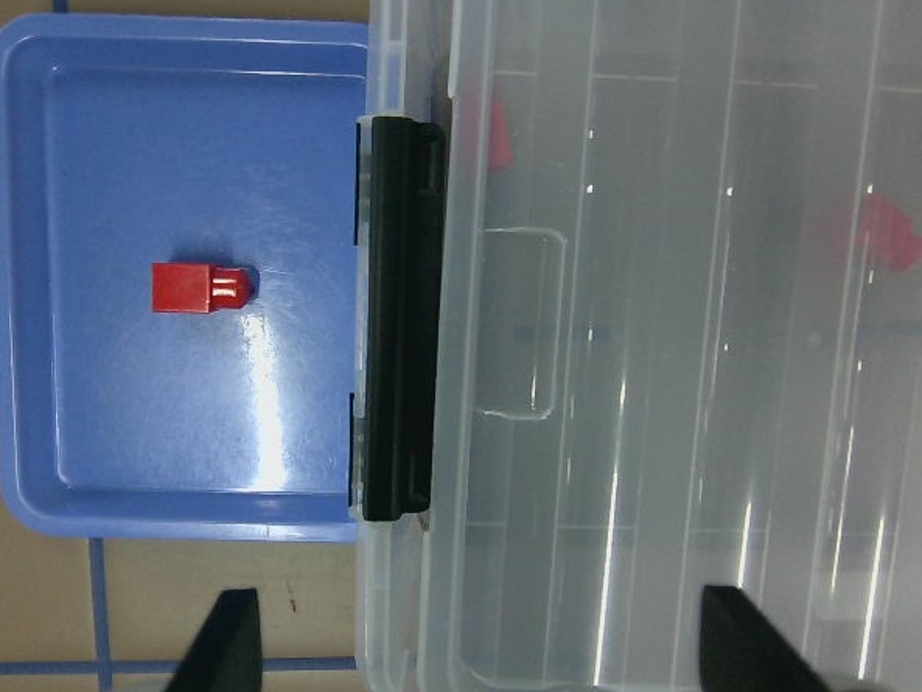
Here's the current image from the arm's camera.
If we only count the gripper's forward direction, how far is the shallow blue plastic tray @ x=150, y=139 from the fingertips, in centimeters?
32.8 centimeters forward.
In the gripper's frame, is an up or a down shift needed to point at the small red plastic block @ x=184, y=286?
Move up.
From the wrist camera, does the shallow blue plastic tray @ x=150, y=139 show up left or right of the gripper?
Should be left.
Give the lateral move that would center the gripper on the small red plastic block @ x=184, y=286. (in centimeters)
Close to 16.5 centimeters left.
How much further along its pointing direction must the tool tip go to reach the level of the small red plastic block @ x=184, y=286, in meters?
Estimated 0.297 meters.
